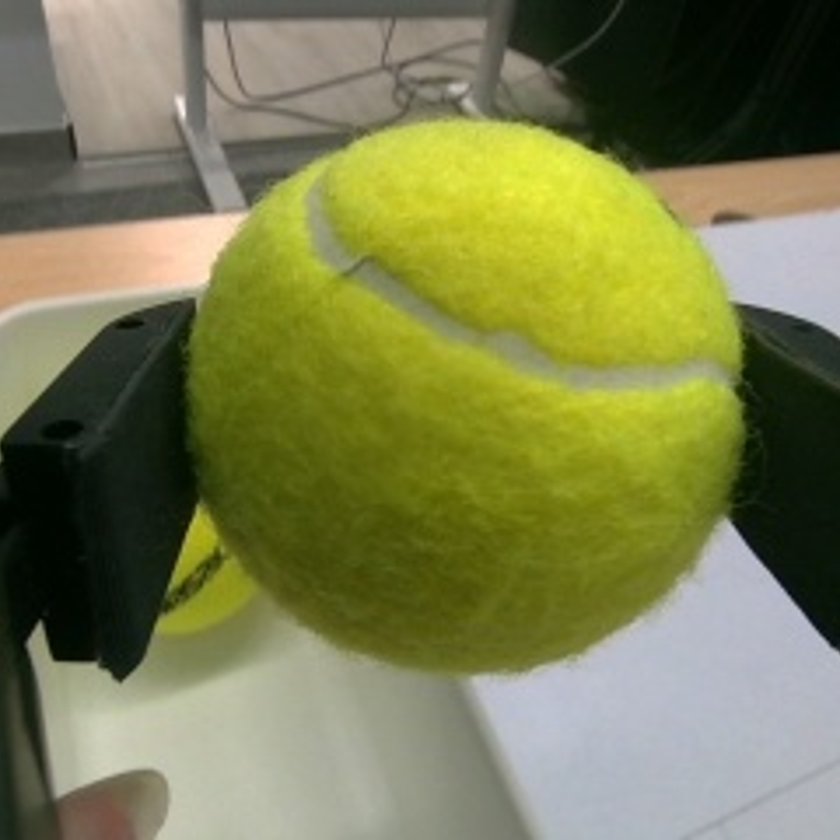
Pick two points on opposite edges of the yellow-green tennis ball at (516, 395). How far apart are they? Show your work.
Actual size ≈ 6.5 cm
Edges: (190, 395), (736, 395)
Size in pixels = 736 − 190 = 546 px
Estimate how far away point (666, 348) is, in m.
0.080
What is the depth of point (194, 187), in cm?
169.0
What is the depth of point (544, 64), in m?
2.149
